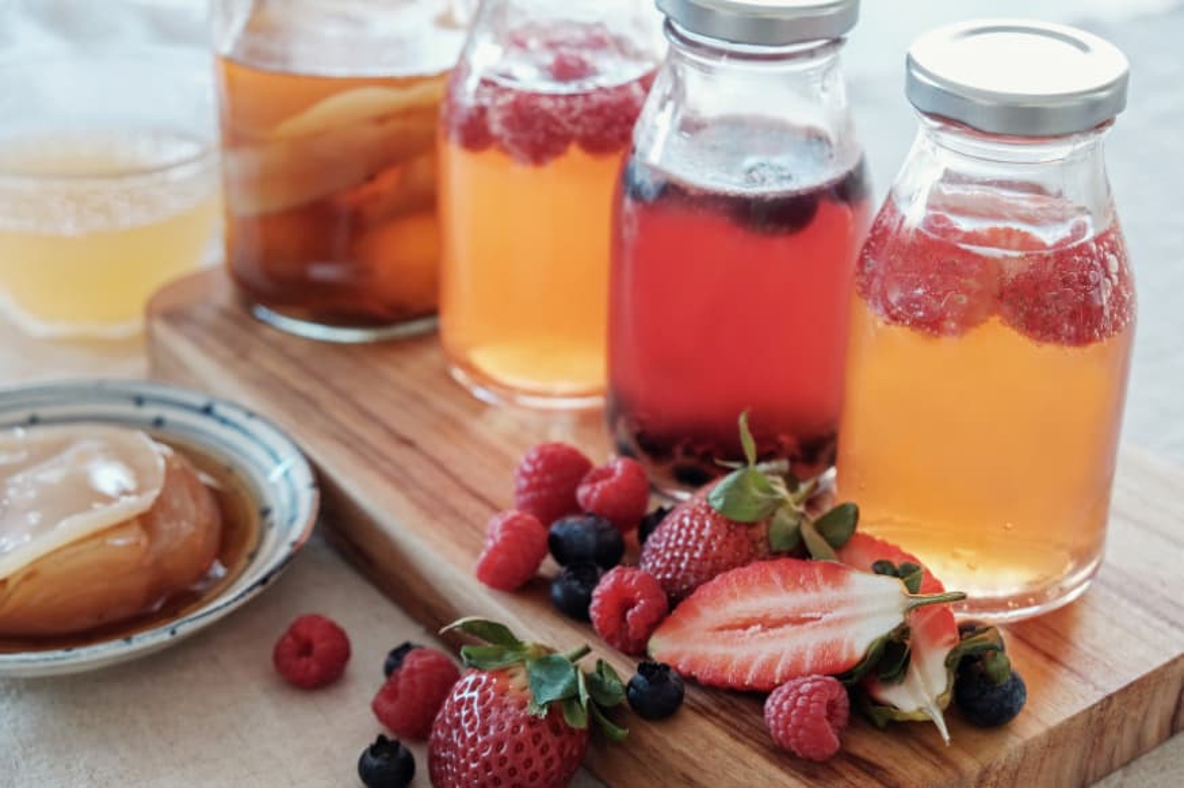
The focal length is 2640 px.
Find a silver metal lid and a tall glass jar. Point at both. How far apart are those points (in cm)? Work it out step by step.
Silver metal lid: pixel (1016, 76), depth ≈ 49.8 cm
Tall glass jar: pixel (993, 321), depth ≈ 50.8 cm
Gap in the image plane ≈ 4.6 cm
Depth gap = 50.8 - 49.8 = 1.0 cm
Straight-line distance = sqrt(gap in the image plane^2 + depth gap^2) = sqrt(4.6^2 + 1.0^2) = 4.7 cm
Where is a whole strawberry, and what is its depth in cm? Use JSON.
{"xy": [741, 524], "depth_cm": 52.9}
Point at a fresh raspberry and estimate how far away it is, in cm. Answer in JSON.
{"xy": [925, 279], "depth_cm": 51.3}
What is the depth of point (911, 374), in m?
0.522
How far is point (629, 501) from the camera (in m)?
0.558
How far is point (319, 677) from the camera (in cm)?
54.4
